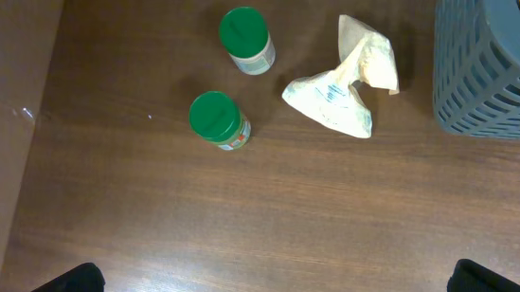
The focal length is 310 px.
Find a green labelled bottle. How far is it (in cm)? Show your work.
Location: (221, 124)
Opposite edges: (196, 99), (242, 144)
Size in the image = sqrt((242 - 196)**2 + (144 - 99)**2) = 64 px
Physical size ~ 9.1 cm
Depth = focal length * physical size / size in the image = 310 * 9.1 / 64 = 44.1 cm
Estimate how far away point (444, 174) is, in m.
0.443
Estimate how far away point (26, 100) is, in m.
0.528
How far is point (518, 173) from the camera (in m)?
0.429
